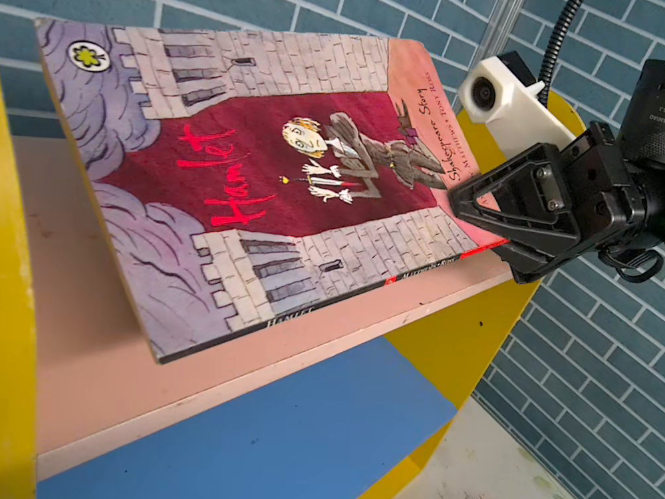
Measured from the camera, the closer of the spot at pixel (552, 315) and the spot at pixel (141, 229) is the spot at pixel (141, 229).
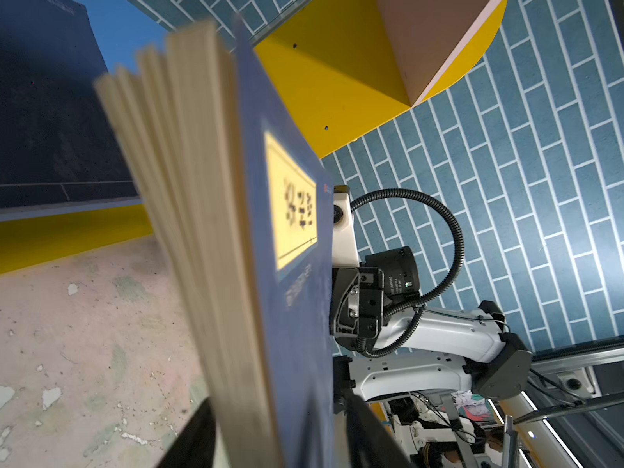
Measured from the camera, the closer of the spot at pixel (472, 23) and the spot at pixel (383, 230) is the spot at pixel (472, 23).
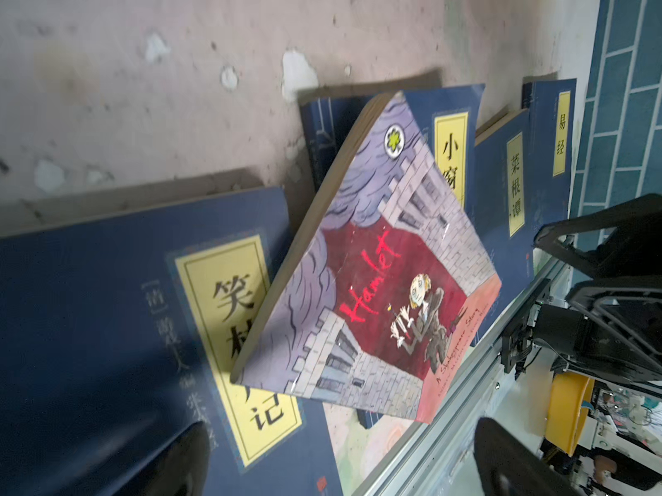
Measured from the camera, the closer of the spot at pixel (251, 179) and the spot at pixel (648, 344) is the spot at pixel (251, 179).
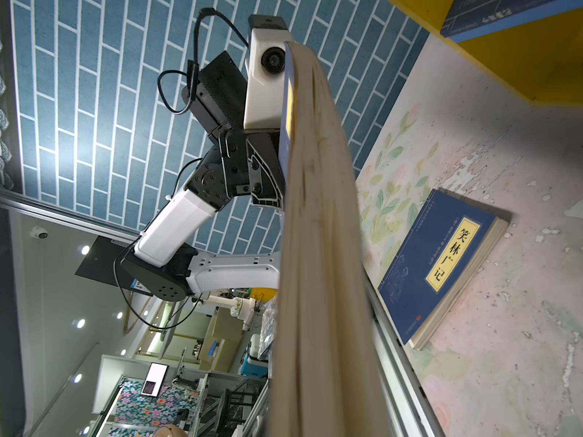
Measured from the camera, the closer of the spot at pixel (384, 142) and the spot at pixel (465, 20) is the spot at pixel (465, 20).
